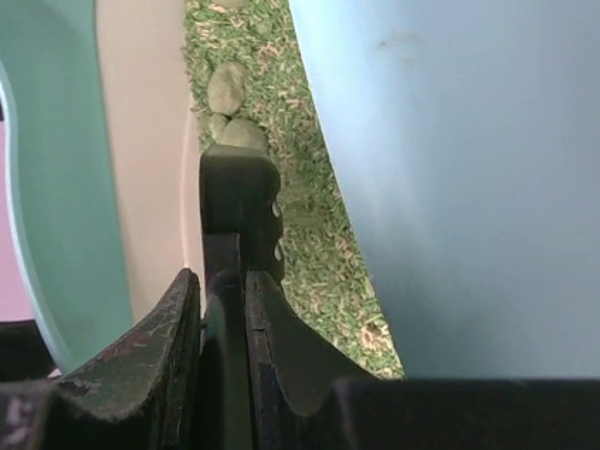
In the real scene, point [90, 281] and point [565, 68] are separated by 0.29 m, point to point.
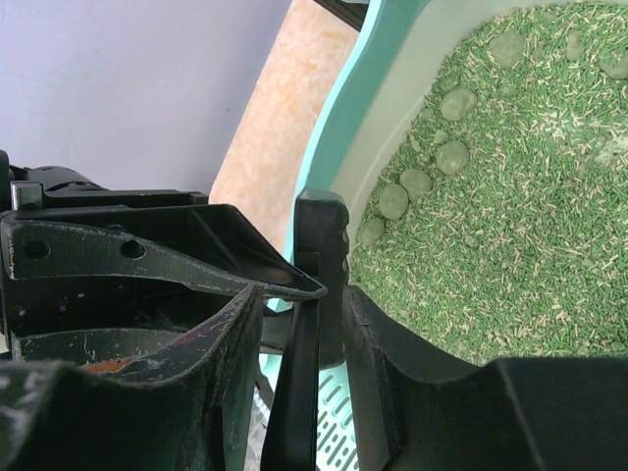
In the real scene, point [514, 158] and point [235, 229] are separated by 0.28 m, point to point.
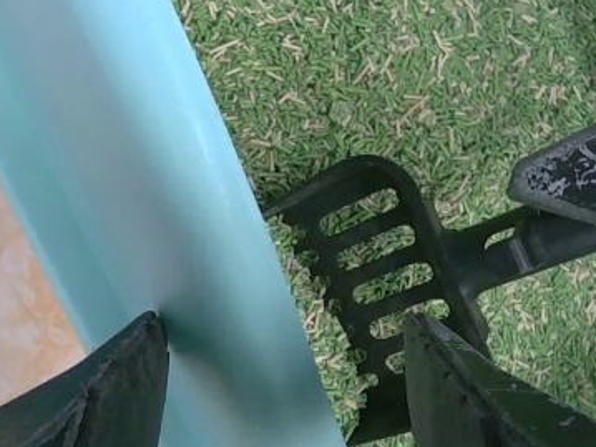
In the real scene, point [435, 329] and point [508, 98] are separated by 0.20 m, point to point.
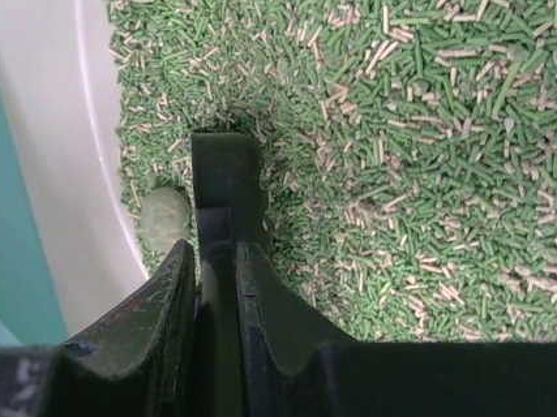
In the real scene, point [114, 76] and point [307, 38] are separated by 0.12 m, point to point.
